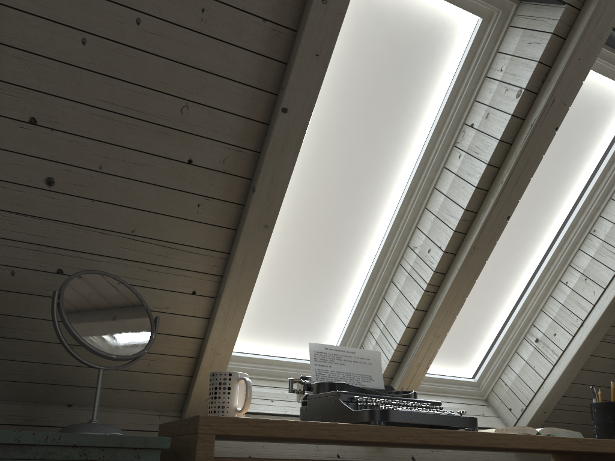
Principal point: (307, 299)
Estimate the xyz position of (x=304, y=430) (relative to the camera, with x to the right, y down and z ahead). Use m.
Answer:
(-0.01, 0.25, 1.00)

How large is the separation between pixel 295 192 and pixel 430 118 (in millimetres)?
433

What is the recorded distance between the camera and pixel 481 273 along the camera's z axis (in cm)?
183

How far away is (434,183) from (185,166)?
2.38ft

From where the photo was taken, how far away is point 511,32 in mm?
1299

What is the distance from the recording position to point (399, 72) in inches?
54.5

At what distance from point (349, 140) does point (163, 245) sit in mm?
598

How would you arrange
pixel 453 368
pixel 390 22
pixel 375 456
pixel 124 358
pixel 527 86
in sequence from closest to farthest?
pixel 124 358, pixel 527 86, pixel 390 22, pixel 375 456, pixel 453 368

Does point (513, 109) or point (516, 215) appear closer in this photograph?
point (513, 109)

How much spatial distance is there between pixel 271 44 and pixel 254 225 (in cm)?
37

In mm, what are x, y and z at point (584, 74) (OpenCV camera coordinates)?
(631, -514, 1206)

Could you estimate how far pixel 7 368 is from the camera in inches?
48.4

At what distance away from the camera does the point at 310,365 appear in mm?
1420

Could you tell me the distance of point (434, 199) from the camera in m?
1.48

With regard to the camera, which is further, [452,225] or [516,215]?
[516,215]

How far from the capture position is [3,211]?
105 centimetres

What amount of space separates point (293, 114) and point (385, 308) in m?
0.74

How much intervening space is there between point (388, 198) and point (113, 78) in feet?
2.79

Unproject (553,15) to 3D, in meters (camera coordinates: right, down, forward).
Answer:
(0.55, -0.63, 1.18)

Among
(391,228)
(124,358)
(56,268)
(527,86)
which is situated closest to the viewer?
(124,358)

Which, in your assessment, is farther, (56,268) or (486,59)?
(486,59)

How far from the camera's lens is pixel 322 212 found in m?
1.54

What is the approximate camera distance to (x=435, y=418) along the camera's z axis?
1.15 metres
